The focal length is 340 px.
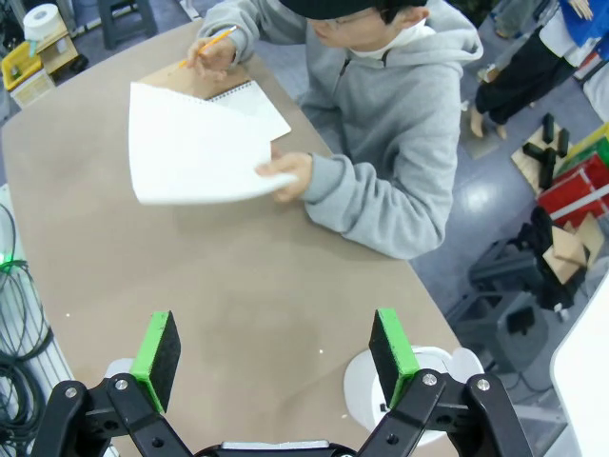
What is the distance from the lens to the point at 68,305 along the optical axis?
18.76 inches

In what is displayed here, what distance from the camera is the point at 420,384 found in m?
0.094

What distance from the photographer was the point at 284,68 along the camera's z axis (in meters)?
1.751

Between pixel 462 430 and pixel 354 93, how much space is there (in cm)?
64.0

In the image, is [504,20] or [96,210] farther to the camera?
[504,20]

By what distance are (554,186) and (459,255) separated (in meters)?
0.932

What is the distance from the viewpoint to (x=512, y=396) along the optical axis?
1.472 m

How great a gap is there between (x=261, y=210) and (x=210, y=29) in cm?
37.8

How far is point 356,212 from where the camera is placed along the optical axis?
521 millimetres

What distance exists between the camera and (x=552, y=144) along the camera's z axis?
6.511ft

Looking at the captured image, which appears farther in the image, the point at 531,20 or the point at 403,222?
the point at 531,20

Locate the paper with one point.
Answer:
(196,148)

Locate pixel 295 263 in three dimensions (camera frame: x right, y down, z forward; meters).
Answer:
(-0.016, 0.043, 0.560)

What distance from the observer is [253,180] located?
17.22 inches

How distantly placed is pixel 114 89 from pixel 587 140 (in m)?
2.795

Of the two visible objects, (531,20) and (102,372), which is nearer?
(102,372)

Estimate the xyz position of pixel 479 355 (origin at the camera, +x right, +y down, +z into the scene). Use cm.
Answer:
(82.3, 56.2, 142.6)

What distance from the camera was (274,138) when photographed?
2.024ft
